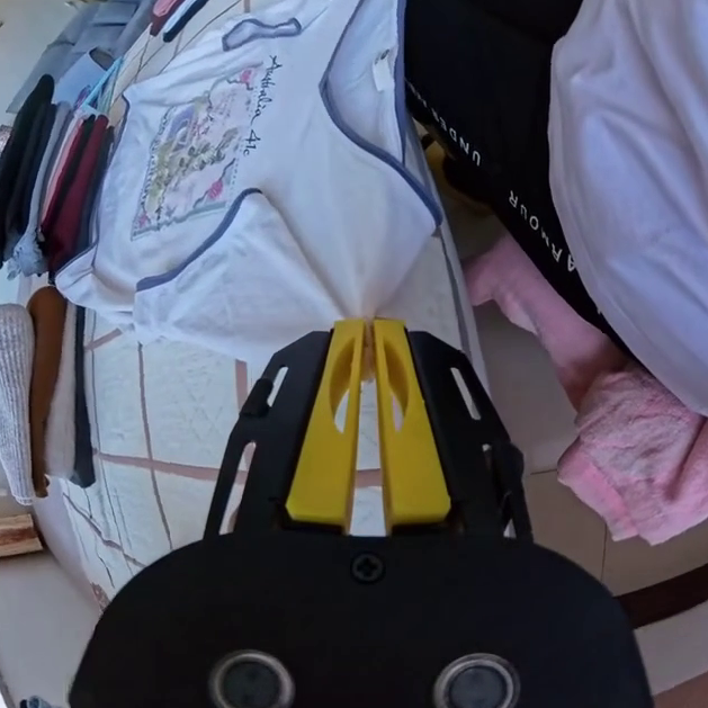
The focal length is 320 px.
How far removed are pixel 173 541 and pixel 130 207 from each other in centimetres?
49.0

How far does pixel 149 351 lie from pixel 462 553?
40.4 centimetres

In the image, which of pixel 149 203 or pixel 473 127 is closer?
pixel 473 127

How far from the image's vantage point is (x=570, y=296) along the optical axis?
260 millimetres

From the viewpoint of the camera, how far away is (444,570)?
4.9 centimetres

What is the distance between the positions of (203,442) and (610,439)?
0.409 m

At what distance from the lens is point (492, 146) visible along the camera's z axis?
0.759ft

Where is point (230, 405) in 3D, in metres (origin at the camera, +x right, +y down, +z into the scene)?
(-0.109, 0.047, 0.268)

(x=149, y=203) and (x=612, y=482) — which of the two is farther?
(x=149, y=203)

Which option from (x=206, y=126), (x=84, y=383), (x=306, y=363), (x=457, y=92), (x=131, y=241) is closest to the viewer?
(x=306, y=363)

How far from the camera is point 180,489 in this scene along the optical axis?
31.7 cm

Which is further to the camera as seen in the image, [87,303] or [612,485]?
[87,303]

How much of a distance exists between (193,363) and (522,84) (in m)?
0.399

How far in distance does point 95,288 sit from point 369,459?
51.1cm

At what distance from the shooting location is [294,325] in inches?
9.36

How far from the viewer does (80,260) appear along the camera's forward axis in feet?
1.427

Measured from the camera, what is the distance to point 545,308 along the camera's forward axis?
0.346 m

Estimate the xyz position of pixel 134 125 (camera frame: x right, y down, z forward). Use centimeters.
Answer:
(-44.3, -44.4, 43.5)

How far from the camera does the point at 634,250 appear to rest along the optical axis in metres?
0.133

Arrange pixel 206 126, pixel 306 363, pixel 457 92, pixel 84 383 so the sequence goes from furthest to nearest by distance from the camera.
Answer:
pixel 84 383
pixel 206 126
pixel 457 92
pixel 306 363

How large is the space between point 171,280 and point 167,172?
0.185 m

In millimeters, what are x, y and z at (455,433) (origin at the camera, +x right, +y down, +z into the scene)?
(26, 21, 78)

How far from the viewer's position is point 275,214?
0.249 metres
